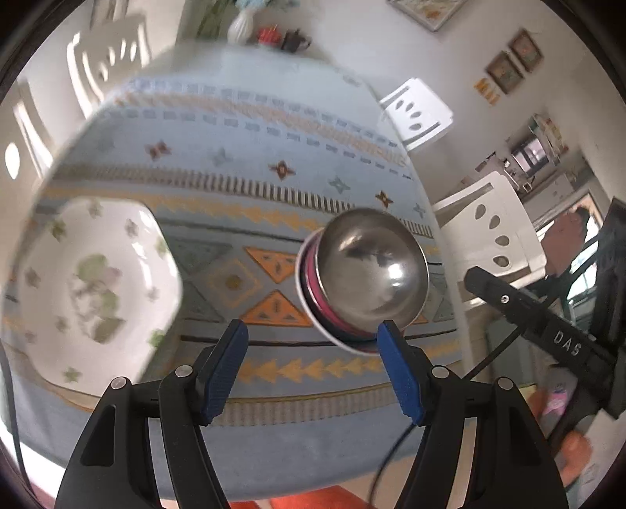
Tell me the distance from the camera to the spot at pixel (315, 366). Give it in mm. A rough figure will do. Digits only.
247
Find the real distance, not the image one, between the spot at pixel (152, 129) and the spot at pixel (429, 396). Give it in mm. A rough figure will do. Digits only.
457
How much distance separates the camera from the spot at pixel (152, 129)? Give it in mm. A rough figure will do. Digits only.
289
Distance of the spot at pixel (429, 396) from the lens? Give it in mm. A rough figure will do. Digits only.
64
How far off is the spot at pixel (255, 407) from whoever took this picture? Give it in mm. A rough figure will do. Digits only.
203
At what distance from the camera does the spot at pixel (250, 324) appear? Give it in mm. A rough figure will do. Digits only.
240
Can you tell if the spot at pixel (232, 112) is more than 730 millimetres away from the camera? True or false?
False
